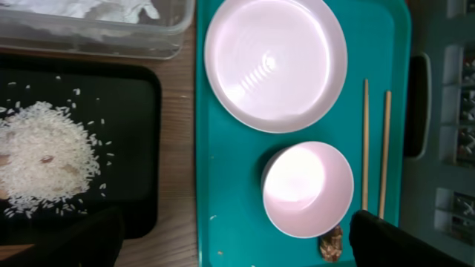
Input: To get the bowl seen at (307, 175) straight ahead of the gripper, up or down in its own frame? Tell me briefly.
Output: Go down.
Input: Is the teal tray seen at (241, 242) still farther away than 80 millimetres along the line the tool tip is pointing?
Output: Yes.
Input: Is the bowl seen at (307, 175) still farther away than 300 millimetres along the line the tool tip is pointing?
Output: No.
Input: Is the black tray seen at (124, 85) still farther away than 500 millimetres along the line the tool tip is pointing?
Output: No.
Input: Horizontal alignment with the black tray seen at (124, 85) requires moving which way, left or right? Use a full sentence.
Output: From the hand's current position, the black tray seen at (124, 85) is to the left.
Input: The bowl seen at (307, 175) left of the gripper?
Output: No.
